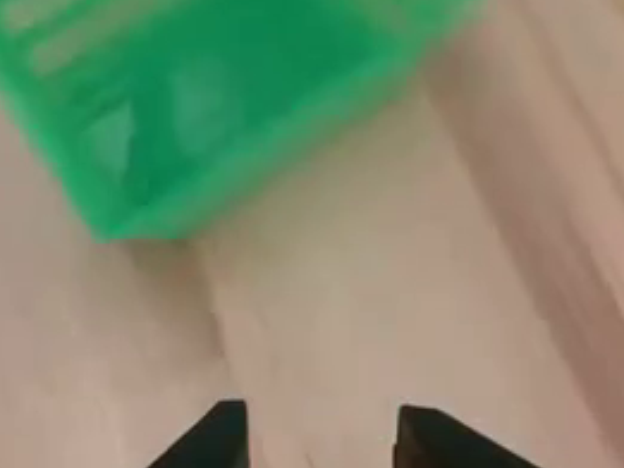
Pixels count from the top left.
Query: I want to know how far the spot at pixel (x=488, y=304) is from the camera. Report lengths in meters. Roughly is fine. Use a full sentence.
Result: The distance from the camera to the spot at pixel (x=488, y=304) is 0.29 m.
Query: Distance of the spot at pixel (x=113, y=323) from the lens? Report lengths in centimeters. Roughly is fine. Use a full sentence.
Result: The spot at pixel (x=113, y=323) lies at roughly 29 cm from the camera.
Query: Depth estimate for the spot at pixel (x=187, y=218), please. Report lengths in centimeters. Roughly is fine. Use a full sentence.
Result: The distance from the camera to the spot at pixel (x=187, y=218) is 29 cm.
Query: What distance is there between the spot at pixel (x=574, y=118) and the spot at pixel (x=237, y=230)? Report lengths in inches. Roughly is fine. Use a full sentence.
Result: Measured point to point, the spot at pixel (x=574, y=118) and the spot at pixel (x=237, y=230) are 5 in apart.
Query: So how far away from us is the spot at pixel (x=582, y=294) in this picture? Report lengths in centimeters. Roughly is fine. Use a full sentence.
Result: The spot at pixel (x=582, y=294) lies at roughly 29 cm from the camera.
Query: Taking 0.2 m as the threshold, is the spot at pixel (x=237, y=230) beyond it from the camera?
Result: yes
